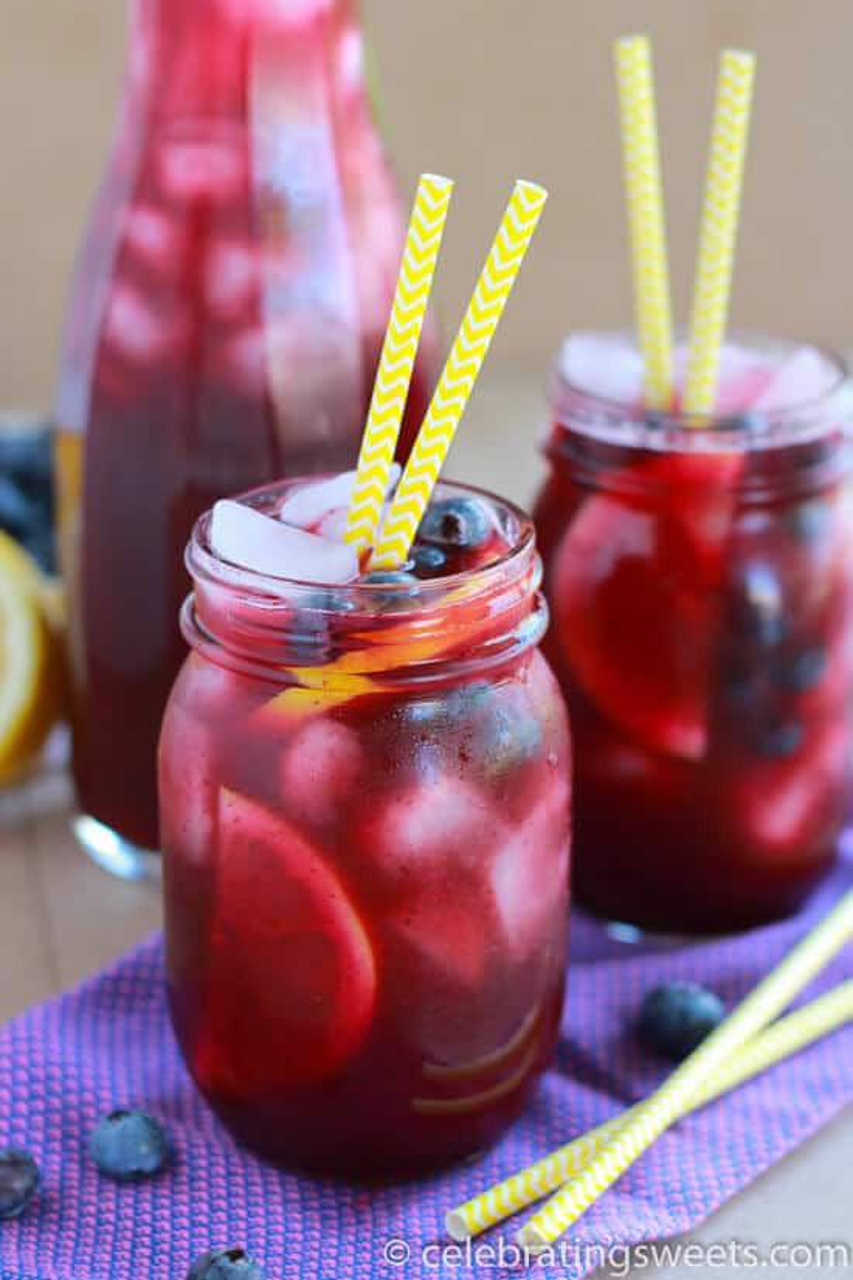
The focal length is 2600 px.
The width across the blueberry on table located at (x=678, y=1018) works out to 0.6 inches.
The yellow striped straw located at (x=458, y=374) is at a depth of 18.4 inches.
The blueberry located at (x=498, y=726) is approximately 0.7 inches in width.
